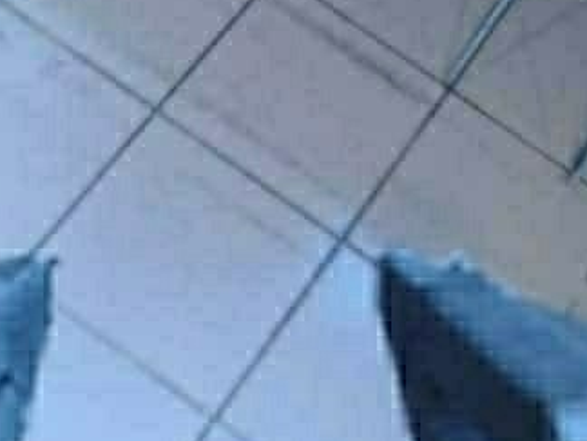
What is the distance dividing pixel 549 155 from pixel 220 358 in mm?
509

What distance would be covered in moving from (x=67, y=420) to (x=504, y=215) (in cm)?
59.4

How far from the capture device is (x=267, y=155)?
1484 mm

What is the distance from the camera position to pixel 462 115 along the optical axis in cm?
155.7

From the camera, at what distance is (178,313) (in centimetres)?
139.4

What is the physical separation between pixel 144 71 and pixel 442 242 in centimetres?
42.3

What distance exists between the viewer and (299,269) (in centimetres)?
144.3

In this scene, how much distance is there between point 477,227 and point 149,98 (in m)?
0.435

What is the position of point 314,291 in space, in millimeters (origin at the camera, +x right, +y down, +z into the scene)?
(24, 84, 1438)

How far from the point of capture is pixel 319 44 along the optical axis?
5.075 feet

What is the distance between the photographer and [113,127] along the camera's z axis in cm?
145.3

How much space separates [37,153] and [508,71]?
24.34 inches

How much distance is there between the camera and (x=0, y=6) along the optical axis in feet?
4.826

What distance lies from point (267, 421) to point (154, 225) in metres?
0.265

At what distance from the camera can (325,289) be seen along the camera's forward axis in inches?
56.74

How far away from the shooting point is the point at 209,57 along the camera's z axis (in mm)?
1509

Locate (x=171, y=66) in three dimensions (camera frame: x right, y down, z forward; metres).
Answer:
(-0.152, -0.191, 1.495)

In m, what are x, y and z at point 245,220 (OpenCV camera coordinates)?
(-0.058, 0.000, 1.450)
